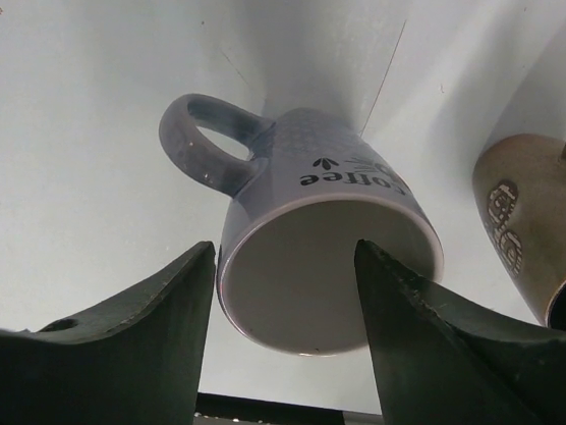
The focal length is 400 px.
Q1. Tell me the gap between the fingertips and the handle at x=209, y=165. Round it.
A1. 5 centimeters.

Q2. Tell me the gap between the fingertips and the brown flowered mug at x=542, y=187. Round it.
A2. 10 centimeters.

